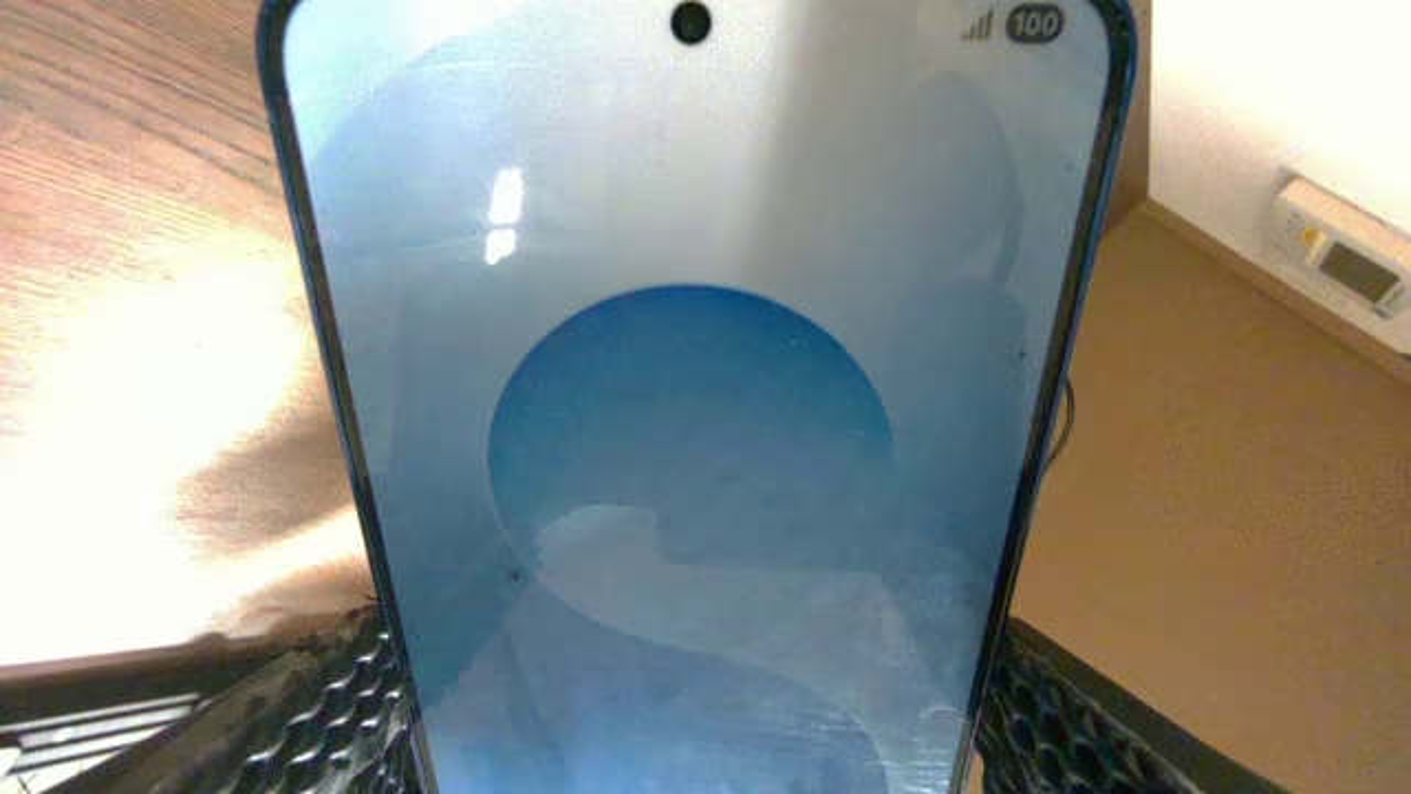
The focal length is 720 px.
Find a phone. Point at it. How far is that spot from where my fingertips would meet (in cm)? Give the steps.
Where the fingertips would meet: at (700, 651), depth ≈ 9.5 cm
Phone: at (697, 228), depth ≈ 6.8 cm
Forward = object depth − fingertip depth = 6.8 − 9.5 = -2.7 cm
Right of the fingertips ≈ 0.0 cm
Down from the fingertips ≈ -5.0 cm
Total distance = √(forward² + right² + down²) = √((-2.7)² + 0.0² + (-5.0)²) = 5.7 cm
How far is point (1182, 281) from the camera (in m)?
0.805
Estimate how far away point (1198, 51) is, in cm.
54.4
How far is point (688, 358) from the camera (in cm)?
7.4
